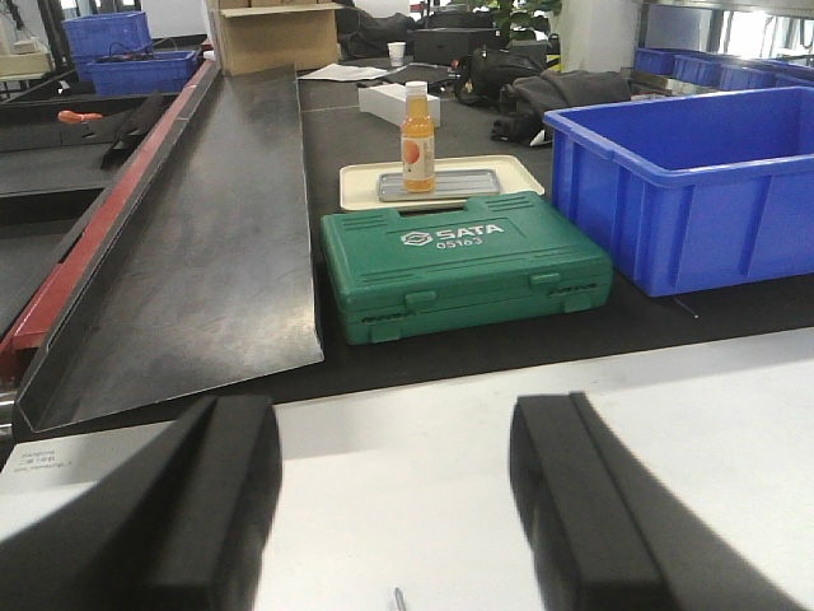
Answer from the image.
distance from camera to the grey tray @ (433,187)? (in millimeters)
approximately 1186 millimeters
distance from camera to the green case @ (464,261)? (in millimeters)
approximately 772 millimeters
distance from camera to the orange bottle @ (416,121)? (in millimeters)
approximately 1135 millimeters
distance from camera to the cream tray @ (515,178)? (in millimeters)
approximately 1224 millimeters
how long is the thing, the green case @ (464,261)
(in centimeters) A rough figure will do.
approximately 33 centimeters
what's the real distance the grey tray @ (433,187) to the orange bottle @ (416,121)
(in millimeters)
approximately 127 millimeters
